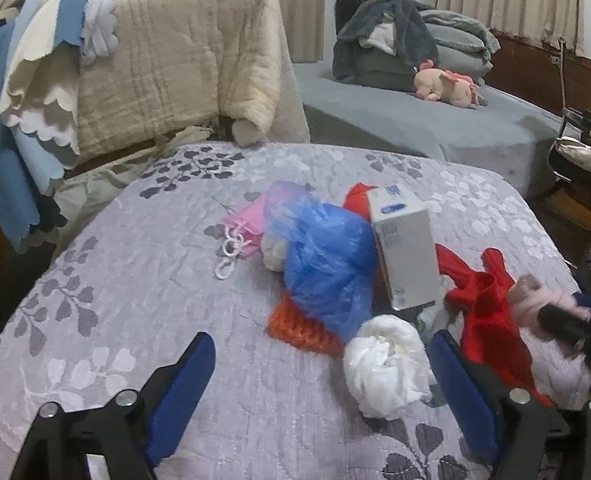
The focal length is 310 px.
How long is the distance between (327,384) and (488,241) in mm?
238

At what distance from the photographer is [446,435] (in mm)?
140

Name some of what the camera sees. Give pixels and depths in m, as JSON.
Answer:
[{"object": "draped chair", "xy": [171, 64], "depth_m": 0.415}, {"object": "pink plush toy", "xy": [447, 83], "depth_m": 1.063}, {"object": "pink paper bag", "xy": [247, 222], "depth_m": 0.276}, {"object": "blue plastic bag", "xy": [329, 267], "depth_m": 0.174}, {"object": "grey leaf-patterned quilt", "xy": [233, 415], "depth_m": 0.159}, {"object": "crumpled white tissue", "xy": [387, 372], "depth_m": 0.141}]

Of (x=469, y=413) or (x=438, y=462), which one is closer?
(x=469, y=413)

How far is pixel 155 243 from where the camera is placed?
28.7 cm

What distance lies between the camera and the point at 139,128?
0.448m

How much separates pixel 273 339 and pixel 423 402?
0.360ft

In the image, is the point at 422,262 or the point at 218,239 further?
the point at 218,239

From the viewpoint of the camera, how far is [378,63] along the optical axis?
1.291m

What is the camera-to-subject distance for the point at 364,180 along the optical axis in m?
0.390

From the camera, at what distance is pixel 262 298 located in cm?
23.5

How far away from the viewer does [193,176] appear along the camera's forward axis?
402 mm

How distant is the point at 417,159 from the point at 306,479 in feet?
1.469

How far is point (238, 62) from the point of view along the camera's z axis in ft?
1.542

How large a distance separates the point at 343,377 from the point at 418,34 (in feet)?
5.039

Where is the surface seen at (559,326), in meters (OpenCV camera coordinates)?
(0.145, 0.047, 0.118)

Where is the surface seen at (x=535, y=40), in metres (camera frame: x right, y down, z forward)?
(1.807, -1.597, 1.439)

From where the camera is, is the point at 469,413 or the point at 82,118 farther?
the point at 82,118
